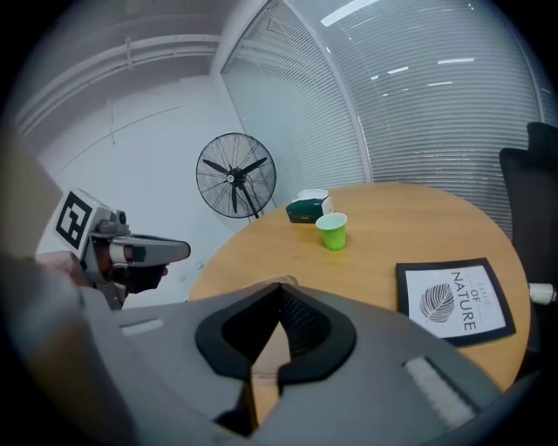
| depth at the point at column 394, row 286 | 17.1 cm. |
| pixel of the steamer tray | No steamer tray in this image. |
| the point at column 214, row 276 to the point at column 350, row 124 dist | 98.3 cm. |
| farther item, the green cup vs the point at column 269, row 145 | The point at column 269, row 145. |
